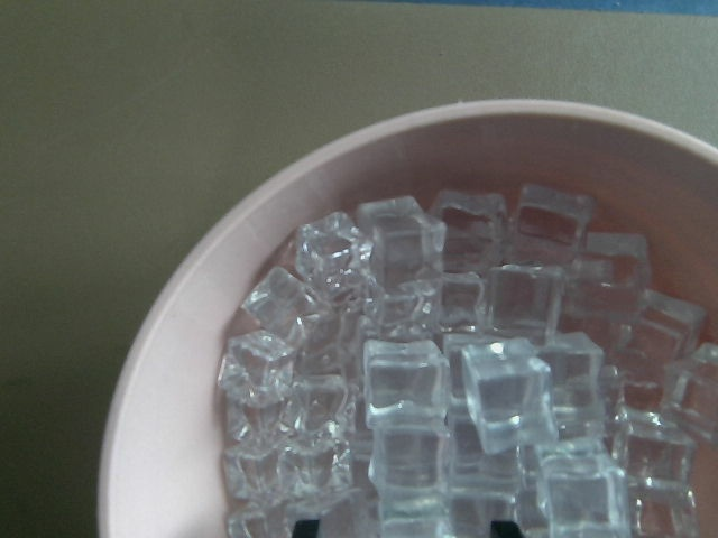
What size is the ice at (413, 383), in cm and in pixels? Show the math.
True size ≈ 2.6 cm
Endpoints: (365, 383), (447, 383)
Apparent size = 447 − 365 = 82 px
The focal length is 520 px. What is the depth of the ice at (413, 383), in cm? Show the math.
Depth = focal length × true size / apparent size = 520 × 2.6 / 82 = 16.5 cm
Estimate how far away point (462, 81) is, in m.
0.216
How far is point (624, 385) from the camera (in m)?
0.171
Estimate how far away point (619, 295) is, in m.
0.170
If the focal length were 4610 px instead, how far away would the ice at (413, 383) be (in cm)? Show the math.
Depth = focal length × true size / apparent size = 4610 × 2.6 / 82 = 146.2 cm
